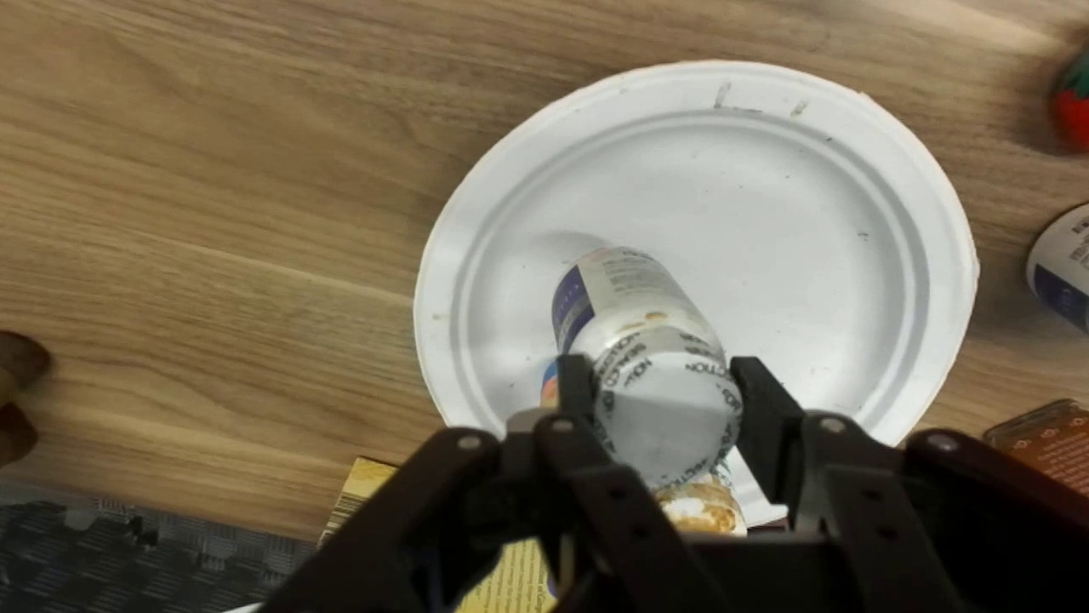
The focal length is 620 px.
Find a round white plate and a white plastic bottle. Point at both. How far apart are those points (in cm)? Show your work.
Round white plate: pixel (791, 255), depth ≈ 25.1 cm
White plastic bottle: pixel (655, 367), depth ≈ 14.8 cm
Offset in the image plane ≈ 8.1 cm
Depth offset = 25.1 − 14.8 = 10.3 cm
Straight-line distance = √(offset in the image plane² + depth offset²) = √(8.1² + 10.3²) = 13.1 cm
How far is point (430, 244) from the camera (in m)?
0.237
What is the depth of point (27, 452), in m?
0.318
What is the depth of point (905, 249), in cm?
23.4
